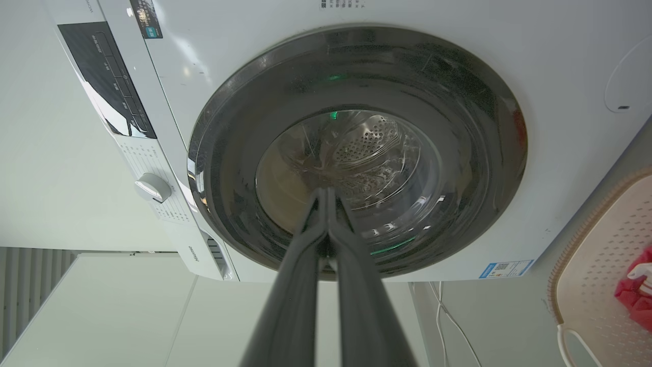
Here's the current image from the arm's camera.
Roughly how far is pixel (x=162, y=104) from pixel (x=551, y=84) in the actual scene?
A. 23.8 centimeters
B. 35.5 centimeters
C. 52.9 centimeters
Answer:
C.
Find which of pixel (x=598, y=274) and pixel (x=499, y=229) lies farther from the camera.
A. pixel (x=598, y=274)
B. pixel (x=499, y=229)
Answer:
B.
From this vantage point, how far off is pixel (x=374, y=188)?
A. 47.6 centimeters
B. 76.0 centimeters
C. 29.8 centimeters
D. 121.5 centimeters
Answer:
A.
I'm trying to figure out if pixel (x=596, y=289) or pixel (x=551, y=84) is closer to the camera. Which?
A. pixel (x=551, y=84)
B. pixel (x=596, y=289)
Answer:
A.
